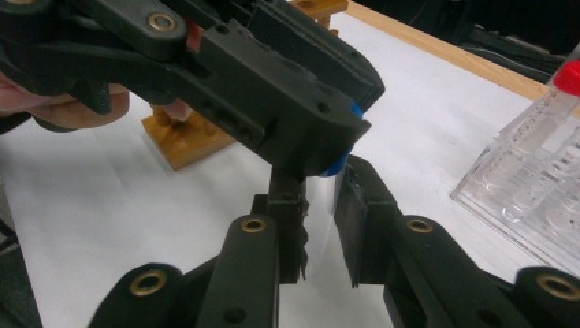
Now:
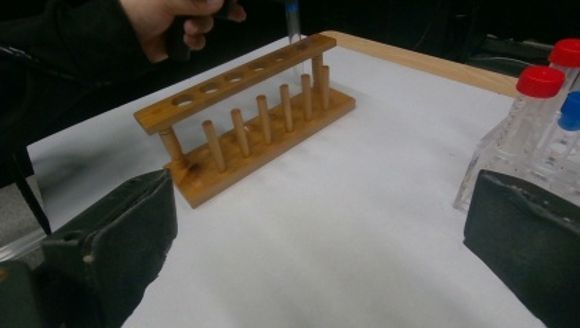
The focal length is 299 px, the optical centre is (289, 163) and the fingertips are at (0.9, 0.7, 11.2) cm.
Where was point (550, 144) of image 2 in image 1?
[567, 146]
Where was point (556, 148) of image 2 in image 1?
[571, 151]
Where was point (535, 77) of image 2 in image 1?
[578, 72]
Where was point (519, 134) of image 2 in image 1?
[539, 132]
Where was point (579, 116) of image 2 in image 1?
out of view
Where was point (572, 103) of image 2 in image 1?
out of view
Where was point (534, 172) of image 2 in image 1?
[546, 172]
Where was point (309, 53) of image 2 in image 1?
[317, 14]
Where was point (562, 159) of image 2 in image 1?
[576, 162]
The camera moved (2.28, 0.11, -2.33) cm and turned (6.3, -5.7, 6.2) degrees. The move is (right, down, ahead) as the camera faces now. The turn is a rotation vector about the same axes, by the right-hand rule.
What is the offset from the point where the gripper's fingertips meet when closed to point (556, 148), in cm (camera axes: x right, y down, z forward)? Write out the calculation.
Match in image 1: (571, 151)
Lens distortion: small
Without the rotation = (571, 151) rotated by (-6.3, 5.7, -6.2) degrees = (630, 149)
Disparity in x = 630 - 556 = 74 px
Pixels from centre = 630 - 289 = 341 px
Depth = (focal length × move right - pixels from centre × move ahead) / disparity = (299 × 2.28 - 341 × (-2.33)) / 74 = (681.72 - (-794.53)) / 74 = 1476.25 / 74 = 19.9 cm
Right of the camera ≈ 18.0 cm
Down from the camera ≈ -1.0 cm
From the fingertips = (right, down, depth) - fingertips = (18.0, -1.0, 19.9) - (0.9, 0.7, 11.2) = (17.1, -1.7, 8.7) cm
Between the fingers? no
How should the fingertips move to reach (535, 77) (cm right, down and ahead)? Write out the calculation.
Match in image 1: (578, 72)
Lens distortion: small
Without the rotation = (578, 72) rotated by (-6.3, 5.7, -6.2) degrees = (619, 65)
Disparity in x = 619 - 535 = 84 px
Pixels from centre = 619 - 289 = 330 px
Depth = (focal length × move right - pixels from centre × move ahead) / disparity = (299 × 2.28 - 330 × (-2.33)) / 84 = (681.72 - (-768.9)) / 84 = 1450.62 / 84 = 17.3 cm
Right of the camera ≈ 14.4 cm
Down from the camera ≈ -5.1 cm
From the fingertips = (right, down, depth) - fingertips = (14.4, -5.1, 17.3) - (0.9, 0.7, 11.2) = (13.5, -5.8, 6.1) cm
Between the fingers? no
